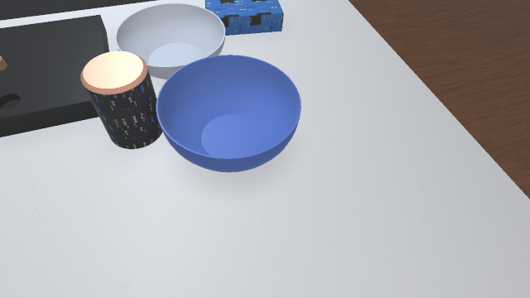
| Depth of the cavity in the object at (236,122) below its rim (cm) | 7 |
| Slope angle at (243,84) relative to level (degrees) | 57 |
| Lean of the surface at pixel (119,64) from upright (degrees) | 90 |
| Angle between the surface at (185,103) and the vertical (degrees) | 37 |
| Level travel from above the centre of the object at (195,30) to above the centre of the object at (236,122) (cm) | 19 |
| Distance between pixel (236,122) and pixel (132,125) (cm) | 14 |
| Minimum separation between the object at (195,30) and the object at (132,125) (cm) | 3 |
